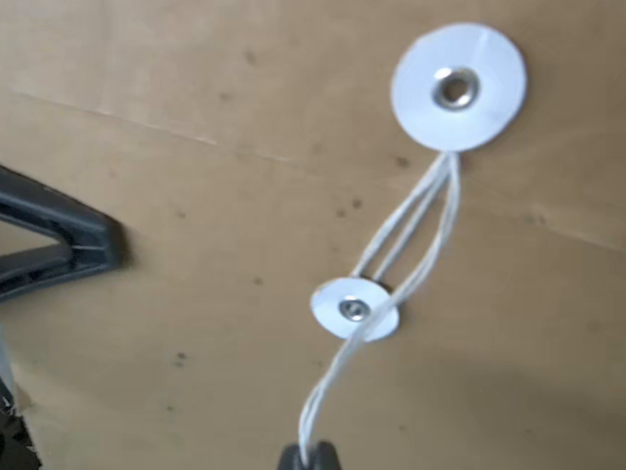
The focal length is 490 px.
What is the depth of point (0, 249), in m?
0.14
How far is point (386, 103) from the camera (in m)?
0.09
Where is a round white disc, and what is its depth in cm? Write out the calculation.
Pixel: (462, 71)
Edges: (392, 86), (525, 86)
Size in pixels = 525 - 392 = 133 px
True size: about 2.2 cm
Distance = focal length * true size / size in pixels = 490 * 2.2 / 133 = 8.1 cm
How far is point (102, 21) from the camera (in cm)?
9.6
